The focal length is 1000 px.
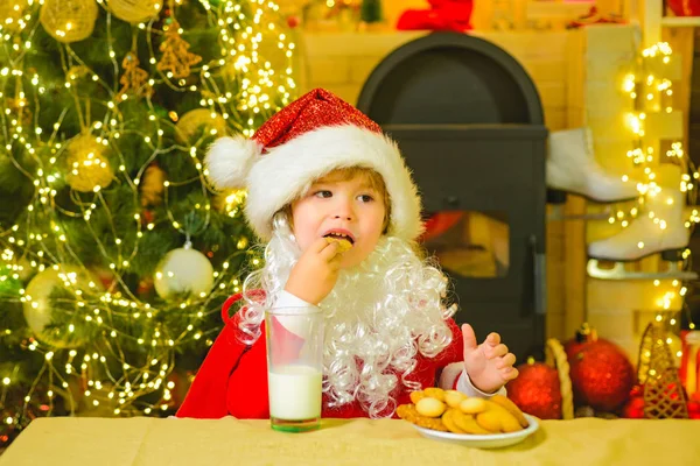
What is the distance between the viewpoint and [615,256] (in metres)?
3.20

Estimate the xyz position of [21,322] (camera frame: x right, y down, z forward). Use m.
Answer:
(-0.88, 0.24, 2.68)

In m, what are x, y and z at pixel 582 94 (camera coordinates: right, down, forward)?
(0.78, -0.46, 3.33)

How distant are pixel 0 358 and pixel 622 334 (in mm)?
1985

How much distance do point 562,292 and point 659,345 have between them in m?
1.00

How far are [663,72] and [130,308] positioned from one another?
1.81 meters

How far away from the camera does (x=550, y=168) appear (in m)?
3.09

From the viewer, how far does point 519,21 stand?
11.9 ft

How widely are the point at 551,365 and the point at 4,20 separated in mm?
1835

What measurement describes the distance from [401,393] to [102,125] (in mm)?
1376

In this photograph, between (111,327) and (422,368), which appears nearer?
(422,368)

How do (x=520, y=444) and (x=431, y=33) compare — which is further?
(x=431, y=33)

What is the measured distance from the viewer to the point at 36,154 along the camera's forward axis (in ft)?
8.48

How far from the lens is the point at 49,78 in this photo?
2.62m

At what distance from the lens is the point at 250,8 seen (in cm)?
276

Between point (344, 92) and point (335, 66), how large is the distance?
97mm

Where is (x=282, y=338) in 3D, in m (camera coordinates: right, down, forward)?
(-0.07, 0.12, 1.09)

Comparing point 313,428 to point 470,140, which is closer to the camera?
point 313,428

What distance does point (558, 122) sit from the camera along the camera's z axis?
11.8ft

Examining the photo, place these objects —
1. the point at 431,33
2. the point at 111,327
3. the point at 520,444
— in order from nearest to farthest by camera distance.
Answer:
the point at 520,444 < the point at 111,327 < the point at 431,33

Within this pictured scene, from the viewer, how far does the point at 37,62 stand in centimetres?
261

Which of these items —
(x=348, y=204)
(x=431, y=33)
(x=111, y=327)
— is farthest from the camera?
(x=431, y=33)

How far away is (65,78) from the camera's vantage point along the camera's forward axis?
262cm
